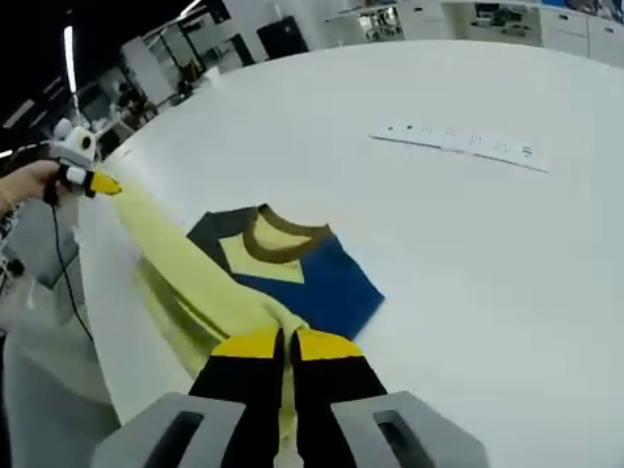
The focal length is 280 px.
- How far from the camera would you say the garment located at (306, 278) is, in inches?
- 11.6 inches
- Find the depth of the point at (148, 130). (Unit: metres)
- 1.262 metres
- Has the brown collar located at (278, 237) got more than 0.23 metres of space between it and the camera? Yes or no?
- yes
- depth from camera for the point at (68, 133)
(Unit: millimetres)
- 308 millimetres
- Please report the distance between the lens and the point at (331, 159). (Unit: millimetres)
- 437 millimetres
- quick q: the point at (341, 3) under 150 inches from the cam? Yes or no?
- yes
